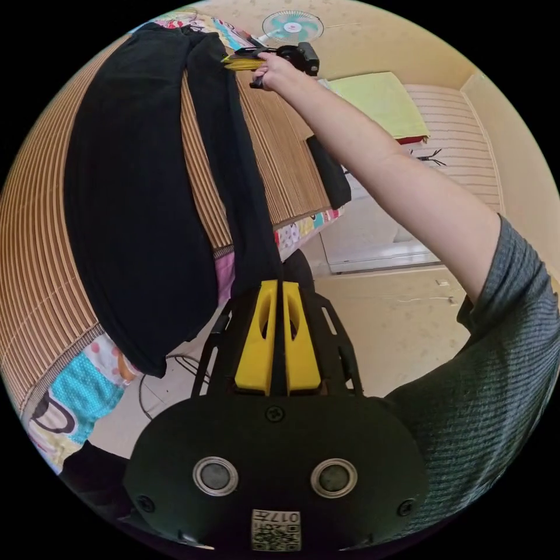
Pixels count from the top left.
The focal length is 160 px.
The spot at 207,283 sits 7.5 inches from the camera.
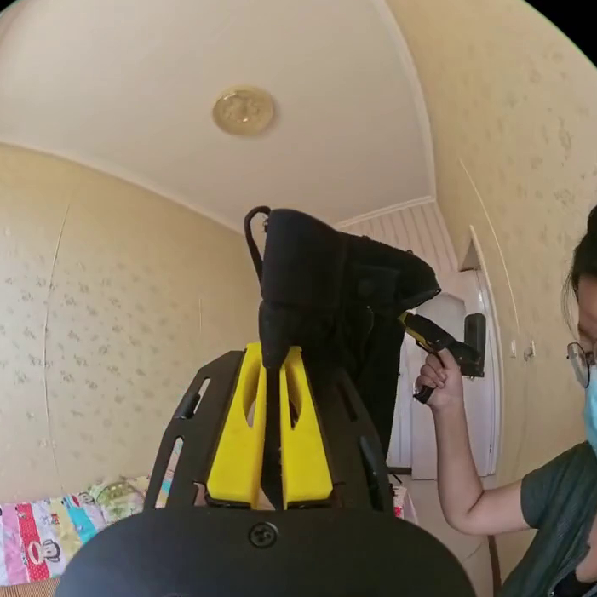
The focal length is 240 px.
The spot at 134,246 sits 77.5 inches from the camera.
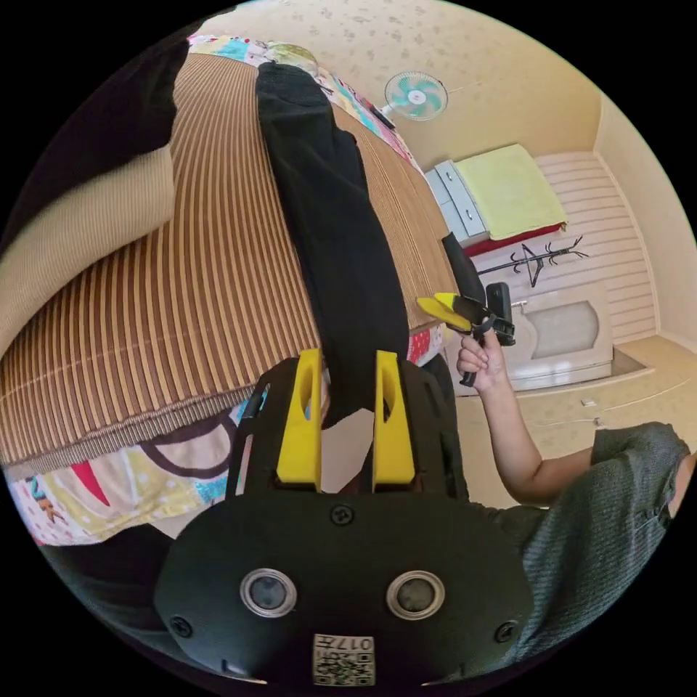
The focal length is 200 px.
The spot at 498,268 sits 68.5 inches from the camera.
